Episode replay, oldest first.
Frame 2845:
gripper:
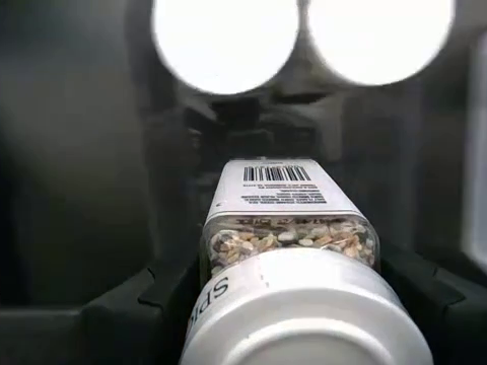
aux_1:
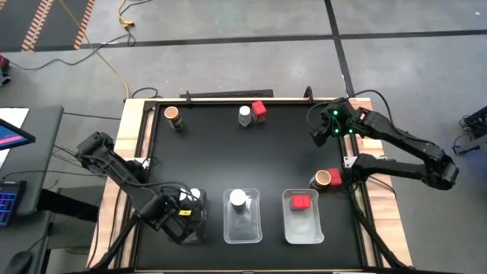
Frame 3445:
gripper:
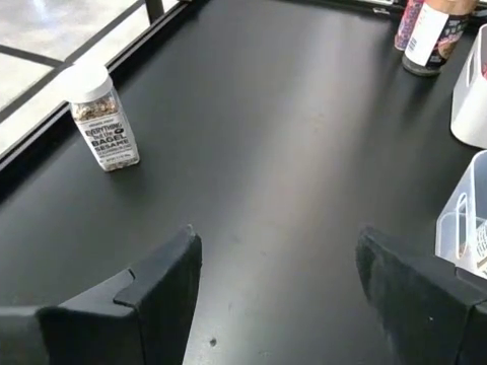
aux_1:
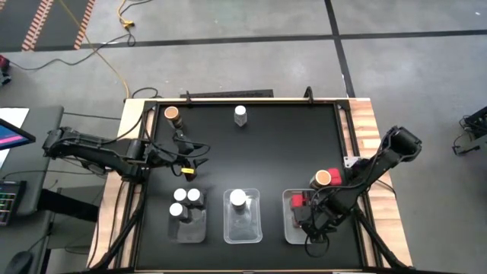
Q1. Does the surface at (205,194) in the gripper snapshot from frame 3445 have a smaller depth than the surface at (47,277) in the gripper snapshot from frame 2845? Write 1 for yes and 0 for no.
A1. 0

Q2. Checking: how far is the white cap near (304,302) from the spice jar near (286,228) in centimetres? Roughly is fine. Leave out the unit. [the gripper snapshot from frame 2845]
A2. 3

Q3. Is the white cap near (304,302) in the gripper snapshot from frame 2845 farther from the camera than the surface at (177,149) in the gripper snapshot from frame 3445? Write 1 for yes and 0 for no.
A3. 0

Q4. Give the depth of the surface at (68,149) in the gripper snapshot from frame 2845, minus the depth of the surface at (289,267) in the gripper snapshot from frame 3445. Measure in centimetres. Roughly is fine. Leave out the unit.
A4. -6

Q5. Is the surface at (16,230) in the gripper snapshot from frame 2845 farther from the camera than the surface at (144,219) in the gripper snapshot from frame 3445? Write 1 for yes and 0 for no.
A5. 0

